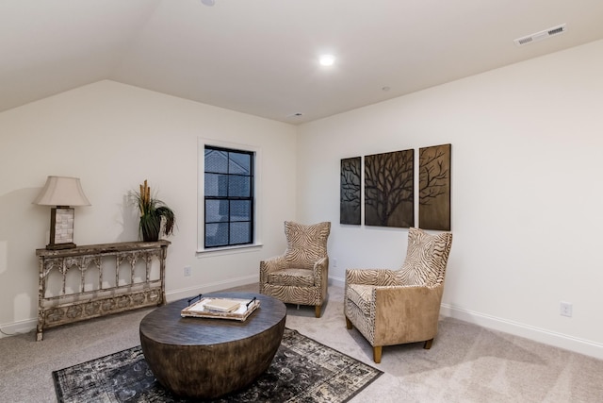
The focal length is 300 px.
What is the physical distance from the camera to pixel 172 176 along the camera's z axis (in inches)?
154

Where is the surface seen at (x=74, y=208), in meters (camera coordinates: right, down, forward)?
(-2.40, 0.07, 3.19)

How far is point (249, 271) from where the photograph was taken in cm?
468

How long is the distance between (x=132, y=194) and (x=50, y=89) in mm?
1269

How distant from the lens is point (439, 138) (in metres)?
3.50

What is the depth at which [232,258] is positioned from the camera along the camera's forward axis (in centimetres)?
450

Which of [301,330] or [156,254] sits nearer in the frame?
[301,330]

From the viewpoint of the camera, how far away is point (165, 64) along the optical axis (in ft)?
9.78

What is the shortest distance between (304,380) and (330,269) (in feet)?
8.70

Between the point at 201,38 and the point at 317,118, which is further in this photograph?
the point at 317,118

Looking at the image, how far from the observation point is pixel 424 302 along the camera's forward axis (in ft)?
8.08

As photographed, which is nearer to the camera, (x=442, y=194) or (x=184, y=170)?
(x=442, y=194)

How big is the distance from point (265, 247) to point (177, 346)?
10.4ft

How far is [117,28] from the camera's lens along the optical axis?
86.7 inches

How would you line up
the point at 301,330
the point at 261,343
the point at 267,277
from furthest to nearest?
the point at 267,277, the point at 301,330, the point at 261,343

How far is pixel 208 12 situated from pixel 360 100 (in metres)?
2.35

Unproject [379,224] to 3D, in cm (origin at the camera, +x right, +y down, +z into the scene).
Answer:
(104, 30, 403)

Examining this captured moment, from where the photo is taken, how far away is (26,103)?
9.53 ft

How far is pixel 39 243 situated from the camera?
9.80 ft

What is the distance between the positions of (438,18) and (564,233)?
7.04 ft

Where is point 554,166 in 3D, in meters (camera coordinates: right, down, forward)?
(2.28, -0.31, 2.72)

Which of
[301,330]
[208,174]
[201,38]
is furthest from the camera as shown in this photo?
[208,174]

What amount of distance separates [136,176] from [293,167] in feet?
8.19
